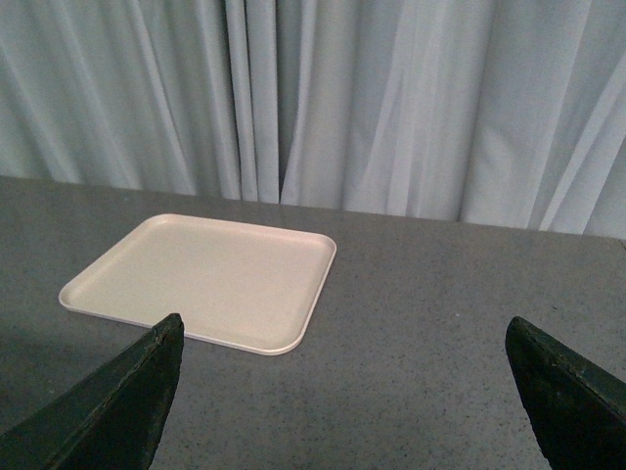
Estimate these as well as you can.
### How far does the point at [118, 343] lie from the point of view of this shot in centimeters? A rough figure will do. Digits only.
42

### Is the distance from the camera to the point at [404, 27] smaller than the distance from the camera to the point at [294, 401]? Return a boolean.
false

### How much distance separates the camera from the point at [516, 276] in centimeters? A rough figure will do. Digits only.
51

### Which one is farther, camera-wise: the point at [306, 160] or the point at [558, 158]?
point at [306, 160]

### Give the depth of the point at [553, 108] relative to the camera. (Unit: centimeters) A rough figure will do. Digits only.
47

